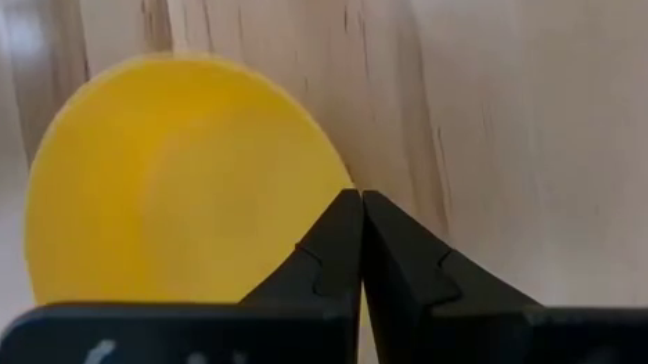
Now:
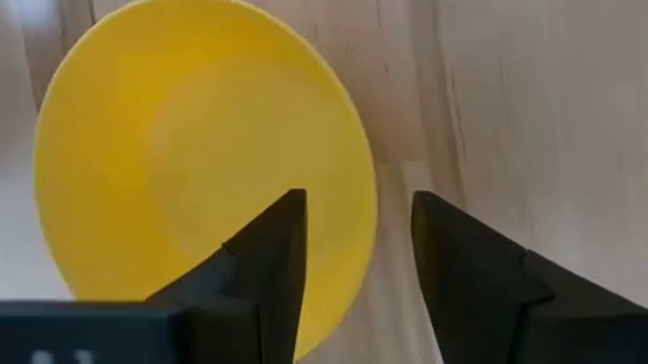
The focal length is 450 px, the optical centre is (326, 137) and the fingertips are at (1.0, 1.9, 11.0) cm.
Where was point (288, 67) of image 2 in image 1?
[279, 118]
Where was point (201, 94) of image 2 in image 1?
[193, 144]
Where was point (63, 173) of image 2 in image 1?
[53, 222]
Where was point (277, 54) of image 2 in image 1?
[268, 106]
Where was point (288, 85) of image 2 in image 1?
[279, 135]
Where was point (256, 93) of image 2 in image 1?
[247, 143]
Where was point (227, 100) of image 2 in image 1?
[219, 150]
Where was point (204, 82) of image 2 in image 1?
[195, 132]
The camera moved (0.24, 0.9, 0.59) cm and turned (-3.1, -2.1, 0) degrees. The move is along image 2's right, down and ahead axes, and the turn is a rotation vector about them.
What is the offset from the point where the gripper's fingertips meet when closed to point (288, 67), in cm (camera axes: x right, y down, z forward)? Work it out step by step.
Match in image 1: (279, 118)
Lens distortion: small
Without the rotation = (279, 118) rotated by (3.1, 2.1, 0) degrees = (295, 94)
Disparity in y = 94 - 67 = 27 px
Pixels from centre = 94 - 137 = -43 px
Depth = (focal length * move down - pixels from centre * move ahead) / disparity = (450 * 0.9 - (-43) * 0.59) / 27 = (405 - (-25.37)) / 27 = 430.37 / 27 = 15.9 cm
Right of the camera = (x - centre x) * depth / focal length = (288 - 326) * 15.9 / 450 = -1.3 cm
Down from the camera = (y - centre y) * depth / focal length = (67 - 137) * 15.9 / 450 = -2.5 cm
From the fingertips = (right, down, depth) - fingertips = (-1.3, -2.5, 15.9) - (1.0, 1.9, 11.0) = (-2.3, -4.4, 4.9) cm
If I closed now, would that point be between the fingertips? no
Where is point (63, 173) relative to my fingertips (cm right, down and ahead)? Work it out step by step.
Match in image 1: (53, 222)
Lens distortion: small
Without the rotation = (53, 222) rotated by (3.1, 2.1, 0) degrees = (77, 196)
Disparity in y = 196 - 173 = 23 px
Pixels from centre = 196 - 137 = 59 px
Depth = (focal length * move down - pixels from centre * move ahead) / disparity = (450 * 0.9 - 59 * 0.59) / 23 = (405 - 34.81) / 23 = 370.19 / 23 = 16.1 cm
Right of the camera = (x - centre x) * depth / focal length = (63 - 326) * 16.1 / 450 = -9.4 cm
Down from the camera = (y - centre y) * depth / focal length = (173 - 137) * 16.1 / 450 = 1.3 cm
From the fingertips = (right, down, depth) - fingertips = (-9.4, 1.3, 16.1) - (1.0, 1.9, 11.0) = (-10.4, -0.6, 5.1) cm
If I closed now, would that point be between the fingertips? no
